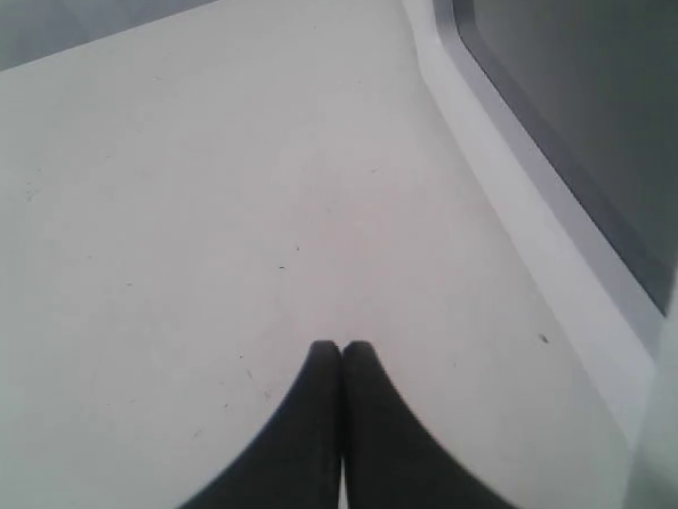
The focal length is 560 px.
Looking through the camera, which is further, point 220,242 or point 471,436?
point 220,242

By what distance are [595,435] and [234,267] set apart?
0.721 feet

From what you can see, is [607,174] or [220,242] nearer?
[607,174]

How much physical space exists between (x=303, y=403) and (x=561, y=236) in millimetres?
179

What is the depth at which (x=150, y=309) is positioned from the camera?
1.142ft

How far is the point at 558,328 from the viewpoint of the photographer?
26.9 centimetres

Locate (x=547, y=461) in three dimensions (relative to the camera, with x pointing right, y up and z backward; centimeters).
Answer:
(8.2, -8.1, -22.8)

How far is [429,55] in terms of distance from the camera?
0.383m

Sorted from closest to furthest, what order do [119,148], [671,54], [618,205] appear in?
[671,54]
[618,205]
[119,148]

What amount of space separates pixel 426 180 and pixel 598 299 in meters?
0.175

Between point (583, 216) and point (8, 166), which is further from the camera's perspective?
point (8, 166)

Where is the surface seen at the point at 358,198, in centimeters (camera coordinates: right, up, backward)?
(1.3, 3.8, -37.4)

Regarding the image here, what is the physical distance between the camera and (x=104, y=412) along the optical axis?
0.989ft

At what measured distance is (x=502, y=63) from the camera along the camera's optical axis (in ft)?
0.978

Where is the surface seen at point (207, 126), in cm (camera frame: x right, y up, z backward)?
(-11.4, 11.2, -48.4)

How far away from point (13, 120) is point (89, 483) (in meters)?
0.437

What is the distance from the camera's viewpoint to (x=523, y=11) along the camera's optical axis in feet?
0.846

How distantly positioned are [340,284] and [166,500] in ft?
0.455

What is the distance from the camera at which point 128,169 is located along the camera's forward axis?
0.463m

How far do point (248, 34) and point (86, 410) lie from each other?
1.387 feet

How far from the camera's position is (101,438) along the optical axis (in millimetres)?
289

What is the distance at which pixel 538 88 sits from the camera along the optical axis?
25.8 centimetres

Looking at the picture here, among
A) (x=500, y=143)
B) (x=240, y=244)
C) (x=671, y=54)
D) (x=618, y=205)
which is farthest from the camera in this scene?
(x=240, y=244)
